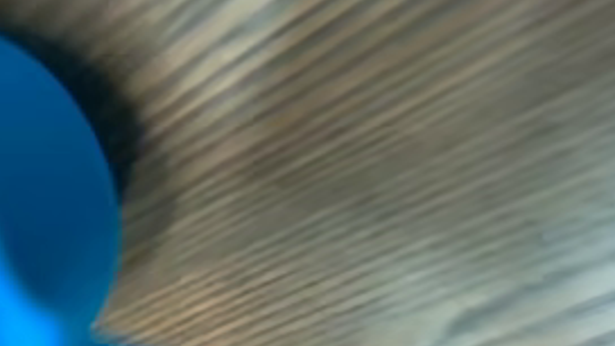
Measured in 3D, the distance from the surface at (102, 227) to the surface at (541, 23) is 4 in.
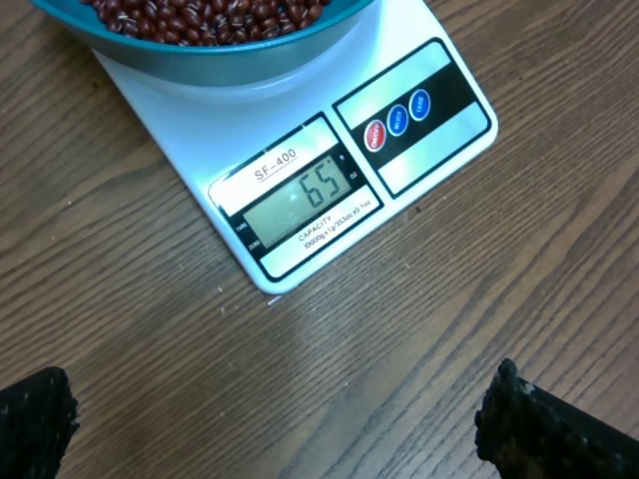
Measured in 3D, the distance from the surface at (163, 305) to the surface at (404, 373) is 5 in.
